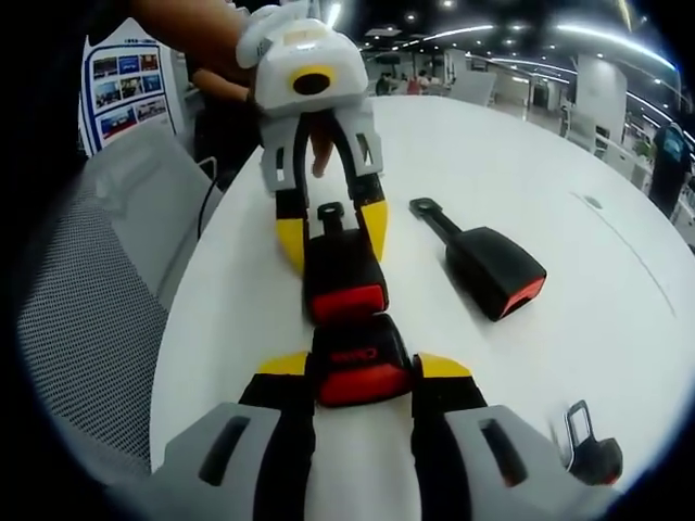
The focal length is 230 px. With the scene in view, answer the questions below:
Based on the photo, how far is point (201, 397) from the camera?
0.365ft

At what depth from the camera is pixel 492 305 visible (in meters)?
0.129

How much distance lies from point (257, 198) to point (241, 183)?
9.7 cm

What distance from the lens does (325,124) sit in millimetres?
166

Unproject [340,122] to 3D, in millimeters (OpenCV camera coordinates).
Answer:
(-10, -104, 154)

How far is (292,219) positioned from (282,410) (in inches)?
5.36

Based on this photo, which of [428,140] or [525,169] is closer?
[525,169]

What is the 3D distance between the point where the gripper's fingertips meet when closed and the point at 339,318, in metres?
0.029

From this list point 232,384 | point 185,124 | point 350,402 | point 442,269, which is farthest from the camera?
point 185,124

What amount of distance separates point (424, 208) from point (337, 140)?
0.117 meters

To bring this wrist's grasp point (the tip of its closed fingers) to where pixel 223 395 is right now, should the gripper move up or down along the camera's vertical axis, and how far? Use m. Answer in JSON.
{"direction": "down", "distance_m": 0.030}

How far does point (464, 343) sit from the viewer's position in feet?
0.422

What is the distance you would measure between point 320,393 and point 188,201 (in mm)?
331

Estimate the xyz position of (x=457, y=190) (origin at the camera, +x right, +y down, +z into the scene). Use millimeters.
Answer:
(139, -89, 273)

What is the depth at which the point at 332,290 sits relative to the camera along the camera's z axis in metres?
0.134

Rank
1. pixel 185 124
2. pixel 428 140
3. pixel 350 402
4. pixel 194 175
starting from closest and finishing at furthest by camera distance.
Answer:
pixel 350 402, pixel 194 175, pixel 428 140, pixel 185 124

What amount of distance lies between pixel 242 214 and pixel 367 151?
202mm

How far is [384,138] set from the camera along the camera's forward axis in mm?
477

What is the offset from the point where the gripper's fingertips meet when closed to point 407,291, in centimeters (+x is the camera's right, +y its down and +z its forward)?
(3.7, -3.7, 4.1)

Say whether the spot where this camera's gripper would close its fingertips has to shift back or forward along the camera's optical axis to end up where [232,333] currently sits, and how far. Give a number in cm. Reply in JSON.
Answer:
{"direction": "forward", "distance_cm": 2.6}

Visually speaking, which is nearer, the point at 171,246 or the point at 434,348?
the point at 434,348

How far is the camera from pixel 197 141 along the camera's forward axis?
4.154ft

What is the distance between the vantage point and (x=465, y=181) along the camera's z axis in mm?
293

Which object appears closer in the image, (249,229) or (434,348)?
(434,348)

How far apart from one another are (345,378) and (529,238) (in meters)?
0.228

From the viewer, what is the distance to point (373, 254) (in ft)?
0.531

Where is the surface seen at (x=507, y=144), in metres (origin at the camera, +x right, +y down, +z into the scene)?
(0.403, -0.294, 0.445)
